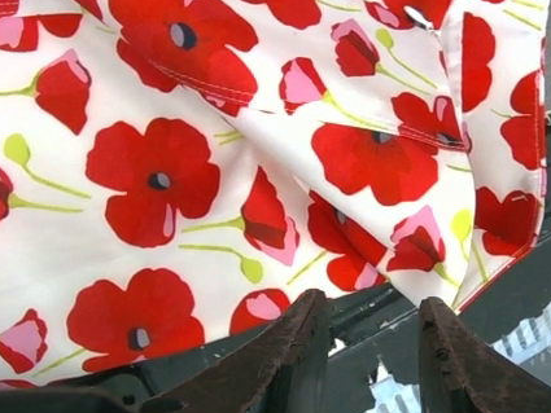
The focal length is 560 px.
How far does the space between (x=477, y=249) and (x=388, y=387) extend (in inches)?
4.33

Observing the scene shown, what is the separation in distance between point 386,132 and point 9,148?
167mm

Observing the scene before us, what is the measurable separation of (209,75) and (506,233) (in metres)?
0.162

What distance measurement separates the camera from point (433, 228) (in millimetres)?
235

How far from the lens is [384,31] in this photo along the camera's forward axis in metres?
0.287

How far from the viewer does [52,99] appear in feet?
0.912

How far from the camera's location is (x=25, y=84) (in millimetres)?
275

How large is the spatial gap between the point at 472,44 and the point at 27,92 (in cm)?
22.2

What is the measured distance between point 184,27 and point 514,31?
181 mm

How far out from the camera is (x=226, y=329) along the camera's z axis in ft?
0.927

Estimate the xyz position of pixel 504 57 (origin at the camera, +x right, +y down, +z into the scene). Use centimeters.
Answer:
(12.6, -8.3, 29.7)

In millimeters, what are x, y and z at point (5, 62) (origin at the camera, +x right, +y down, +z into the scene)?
(-115, -62, 273)

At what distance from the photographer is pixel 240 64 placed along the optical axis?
0.759ft

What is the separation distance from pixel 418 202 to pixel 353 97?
5.3cm

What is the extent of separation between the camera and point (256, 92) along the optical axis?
0.764 ft

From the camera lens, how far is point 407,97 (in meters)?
0.263

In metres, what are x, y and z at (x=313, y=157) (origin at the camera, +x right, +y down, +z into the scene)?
(0.017, -0.020, 0.238)

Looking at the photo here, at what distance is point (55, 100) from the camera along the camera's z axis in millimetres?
278
